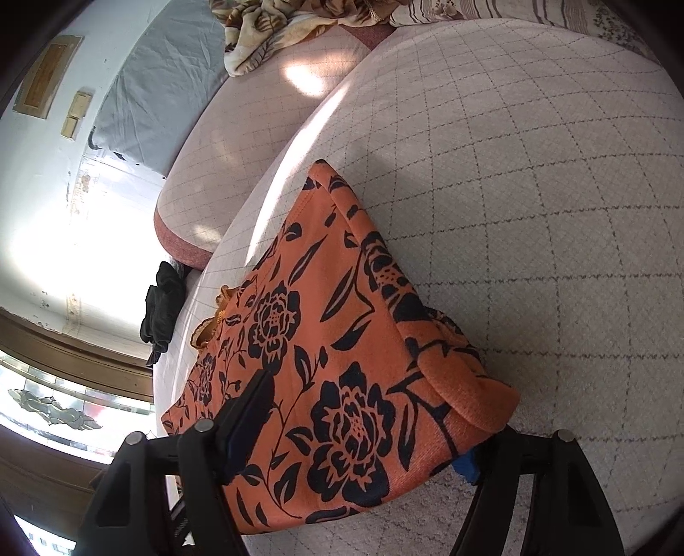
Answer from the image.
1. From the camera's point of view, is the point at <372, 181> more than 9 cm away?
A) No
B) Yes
B
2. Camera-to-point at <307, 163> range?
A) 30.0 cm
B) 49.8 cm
A
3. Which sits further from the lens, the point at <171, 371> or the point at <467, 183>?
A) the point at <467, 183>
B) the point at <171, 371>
B
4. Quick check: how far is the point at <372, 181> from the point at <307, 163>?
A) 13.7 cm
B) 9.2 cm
A
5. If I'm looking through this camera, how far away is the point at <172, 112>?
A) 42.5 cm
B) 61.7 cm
A
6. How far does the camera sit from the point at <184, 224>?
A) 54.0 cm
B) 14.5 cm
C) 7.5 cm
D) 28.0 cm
A
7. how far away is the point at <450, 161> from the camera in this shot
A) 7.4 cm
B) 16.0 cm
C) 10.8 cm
B
